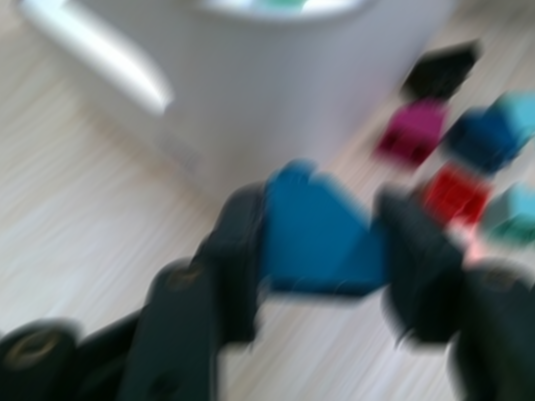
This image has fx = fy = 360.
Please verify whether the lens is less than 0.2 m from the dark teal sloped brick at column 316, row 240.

Yep

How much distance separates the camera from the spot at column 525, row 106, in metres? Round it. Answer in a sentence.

Relative to the camera, the spot at column 525, row 106 sits at a depth of 0.23 m.

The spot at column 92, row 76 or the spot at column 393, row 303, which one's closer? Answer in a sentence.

Between the spot at column 393, row 303 and the spot at column 92, row 76, the lens is nearest to the spot at column 393, row 303.

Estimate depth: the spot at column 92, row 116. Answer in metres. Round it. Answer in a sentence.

Looking through the camera, the spot at column 92, row 116 is about 0.24 m away.

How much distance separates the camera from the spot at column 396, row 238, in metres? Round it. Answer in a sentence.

In camera coordinates, the spot at column 396, row 238 has a depth of 0.09 m.

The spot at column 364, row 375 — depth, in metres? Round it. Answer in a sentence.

Along the camera's viewing axis, the spot at column 364, row 375 is 0.18 m out.

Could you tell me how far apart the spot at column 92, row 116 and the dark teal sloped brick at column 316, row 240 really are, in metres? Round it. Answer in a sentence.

Measured point to point, the spot at column 92, row 116 and the dark teal sloped brick at column 316, row 240 are 0.20 m apart.

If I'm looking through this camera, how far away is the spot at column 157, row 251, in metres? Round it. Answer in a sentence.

The spot at column 157, row 251 lies at roughly 0.21 m from the camera.

